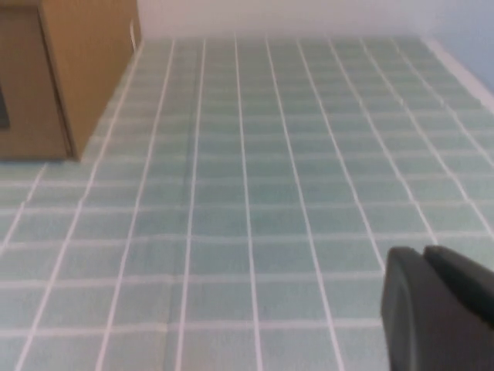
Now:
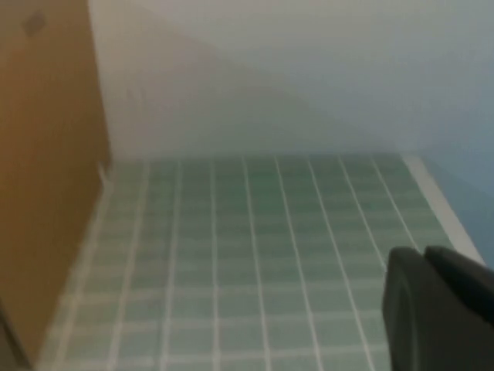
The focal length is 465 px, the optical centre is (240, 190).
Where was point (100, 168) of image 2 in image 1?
[132, 32]
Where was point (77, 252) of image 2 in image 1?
[109, 84]
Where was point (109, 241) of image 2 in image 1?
[138, 82]
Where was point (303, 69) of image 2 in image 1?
out of view
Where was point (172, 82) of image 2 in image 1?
out of view
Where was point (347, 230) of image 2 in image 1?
[366, 77]
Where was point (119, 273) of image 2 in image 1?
[147, 97]
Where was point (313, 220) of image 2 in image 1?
[333, 72]
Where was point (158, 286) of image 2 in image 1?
[183, 104]
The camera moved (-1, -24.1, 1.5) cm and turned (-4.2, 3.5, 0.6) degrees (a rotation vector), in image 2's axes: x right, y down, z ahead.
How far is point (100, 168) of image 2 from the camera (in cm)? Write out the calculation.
Match in image 1: (132, 32)
Lens distortion: small
Without the rotation = (132, 32) rotated by (4.2, -3.5, -0.6) degrees = (96, -9)
Disparity in y = -9 − 168 = -177 px
Pixels from centre = -9 − 190 = -199 px
Depth = (focal length × move down − pixels from centre × move ahead) / disparity = (465 × (-24.1) − (-199) × 1.5) / (-177) = (-11206.5 − (-298.5)) / (-177) = -10908 / (-177) = 61.6 cm
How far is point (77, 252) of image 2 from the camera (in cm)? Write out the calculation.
Match in image 1: (109, 84)
Lens distortion: small
Without the rotation = (109, 84) rotated by (4.2, -3.5, -0.6) degrees = (73, 47)
Disparity in y = 47 − 252 = -205 px
Pixels from centre = 47 − 190 = -143 px
Depth = (focal length × move down − pixels from centre × move ahead) / disparity = (465 × (-24.1) − (-143) × 1.5) / (-205) = (-11206.5 − (-214.5)) / (-205) = -10992 / (-205) = 53.6 cm
